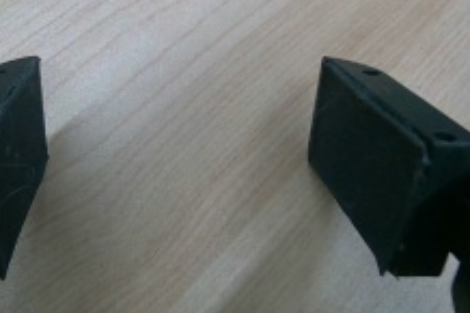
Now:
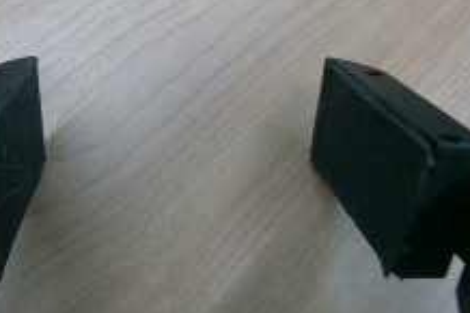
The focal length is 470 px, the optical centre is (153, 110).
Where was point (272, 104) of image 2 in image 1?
[250, 86]
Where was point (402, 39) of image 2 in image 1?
[379, 23]
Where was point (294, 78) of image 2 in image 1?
[272, 61]
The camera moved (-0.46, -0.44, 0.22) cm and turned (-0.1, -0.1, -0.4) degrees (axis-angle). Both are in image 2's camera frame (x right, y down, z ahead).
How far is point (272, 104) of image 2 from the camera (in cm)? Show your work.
Match in image 1: (250, 86)
Lens distortion: small
With the camera's turn undone = (250, 86) rotated by (0.1, 0.1, 0.4) degrees = (251, 86)
Disparity in x = 251 − 272 = -21 px
Pixels from centre = 251 − 153 = 98 px
Depth = (focal length × move right − pixels from centre × move ahead) / disparity = (470 × (-0.46) − 98 × 0.22) / (-21) = (-216.2 − 21.56) / (-21) = -237.76 / (-21) = 11.3 cm
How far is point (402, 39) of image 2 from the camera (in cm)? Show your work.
Match in image 1: (379, 23)
Lens distortion: small
With the camera's turn undone = (379, 23) rotated by (0.1, 0.1, 0.4) degrees = (381, 24)
Disparity in x = 381 − 402 = -21 px
Pixels from centre = 381 − 153 = 228 px
Depth = (focal length × move right − pixels from centre × move ahead) / disparity = (470 × (-0.46) − 228 × 0.22) / (-21) = (-216.2 − 50.16) / (-21) = -266.36 / (-21) = 12.7 cm
